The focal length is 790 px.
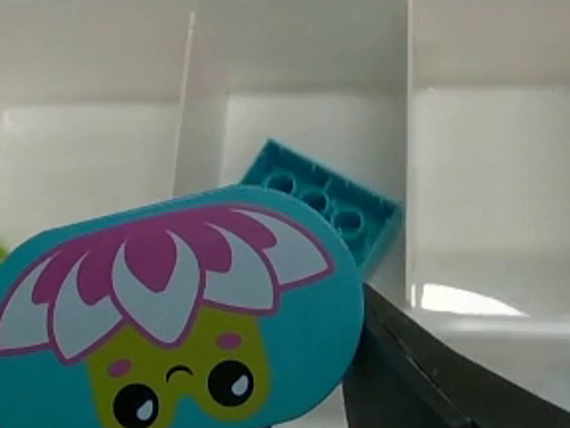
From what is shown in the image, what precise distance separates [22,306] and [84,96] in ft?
0.96

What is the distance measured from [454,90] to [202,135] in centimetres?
11.5

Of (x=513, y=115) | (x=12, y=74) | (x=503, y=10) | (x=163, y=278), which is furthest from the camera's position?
(x=12, y=74)

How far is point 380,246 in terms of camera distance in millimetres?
318

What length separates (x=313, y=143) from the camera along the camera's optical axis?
14.11 inches

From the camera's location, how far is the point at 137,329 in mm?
114

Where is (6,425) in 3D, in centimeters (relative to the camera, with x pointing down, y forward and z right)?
(3.1, 11.2, -4.1)

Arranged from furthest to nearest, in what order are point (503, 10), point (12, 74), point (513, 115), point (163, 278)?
point (12, 74)
point (513, 115)
point (503, 10)
point (163, 278)

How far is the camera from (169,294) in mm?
115

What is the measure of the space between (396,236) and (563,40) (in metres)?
0.10

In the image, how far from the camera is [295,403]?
117mm

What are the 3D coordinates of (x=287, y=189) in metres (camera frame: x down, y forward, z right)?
(-0.010, 0.332, 0.001)

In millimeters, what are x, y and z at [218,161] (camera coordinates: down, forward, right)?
(-24, 355, -31)

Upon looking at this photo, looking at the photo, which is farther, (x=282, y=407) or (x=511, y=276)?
(x=511, y=276)

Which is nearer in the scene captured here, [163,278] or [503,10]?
[163,278]

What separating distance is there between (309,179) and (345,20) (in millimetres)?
66

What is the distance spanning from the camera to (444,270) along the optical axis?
33.0 cm

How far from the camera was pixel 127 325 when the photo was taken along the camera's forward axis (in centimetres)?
11.4

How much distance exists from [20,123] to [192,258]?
1.006ft

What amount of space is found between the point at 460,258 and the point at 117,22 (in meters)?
0.17

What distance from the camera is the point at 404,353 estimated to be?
0.11 meters

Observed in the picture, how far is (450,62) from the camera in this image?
0.34 meters

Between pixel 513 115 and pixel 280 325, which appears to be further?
pixel 513 115
